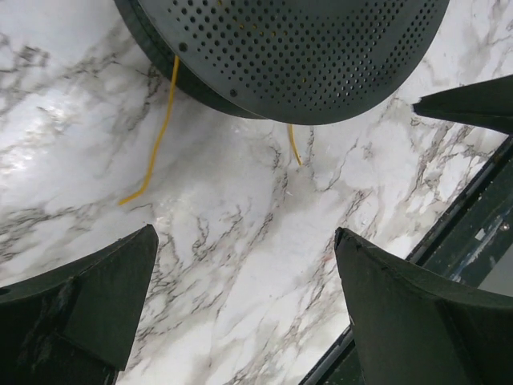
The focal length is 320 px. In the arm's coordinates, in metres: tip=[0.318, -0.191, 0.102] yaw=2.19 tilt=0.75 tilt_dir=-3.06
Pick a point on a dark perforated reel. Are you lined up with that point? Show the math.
Dark perforated reel: at (300, 62)
Spot straight below the gripper: (197, 194)
Offset right in the image ≈ 0.040 m
Offset up in the image ≈ 0.082 m
Image right, in the arm's axes = (cos(yaw), sin(yaw)) = (cos(2.19), sin(2.19)) = (-0.580, 0.814)
Image up, in the arm's axes = (-sin(yaw), cos(yaw)) = (-0.814, -0.580)
Move = offset right * image right + offset up * image up = 0.040 * (-0.580, 0.814) + 0.082 * (-0.814, -0.580) = (-0.090, -0.015) m
Goal = tip + move = (0.318, -0.191) + (-0.090, -0.015) = (0.228, -0.206) m
Distance to move = sqrt((-0.090)^2 + (-0.015)^2) = 0.091 m
Lined up (within 0.02 m)? 0.091 >= 0.02, so no
